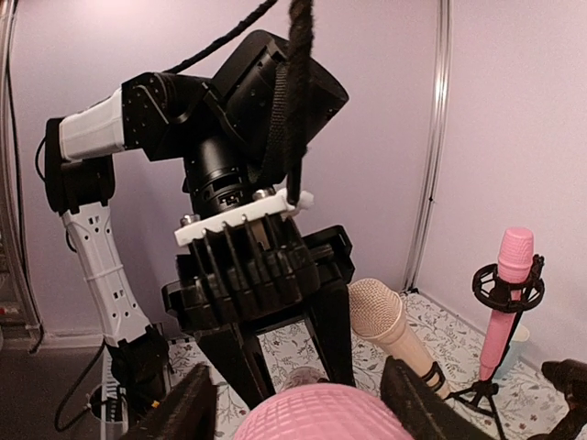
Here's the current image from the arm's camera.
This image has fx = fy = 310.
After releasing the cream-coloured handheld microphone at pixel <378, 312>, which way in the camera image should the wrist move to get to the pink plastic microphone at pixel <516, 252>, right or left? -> right
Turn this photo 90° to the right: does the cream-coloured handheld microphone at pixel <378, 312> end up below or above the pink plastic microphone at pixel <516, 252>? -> above
